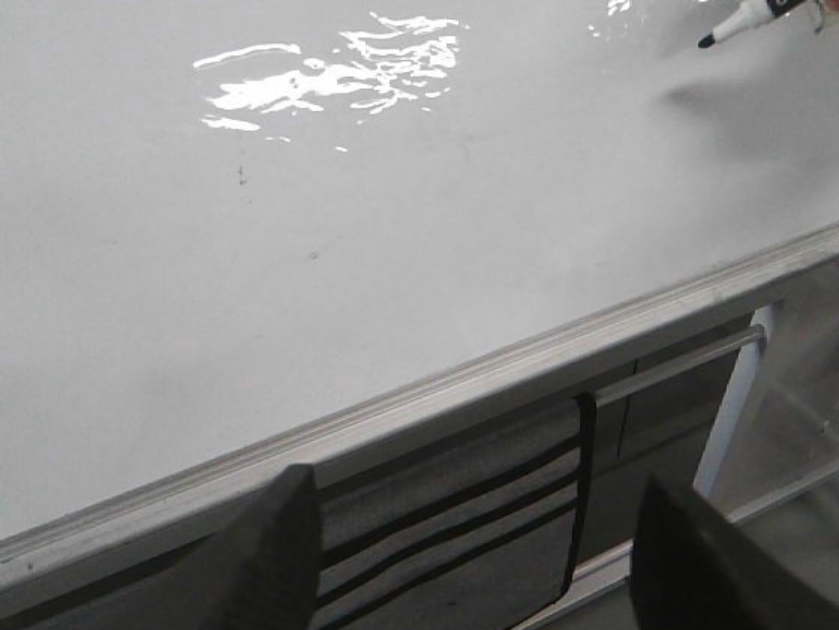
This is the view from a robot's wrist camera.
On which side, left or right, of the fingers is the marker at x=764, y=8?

Right

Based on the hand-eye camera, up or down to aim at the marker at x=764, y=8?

Up

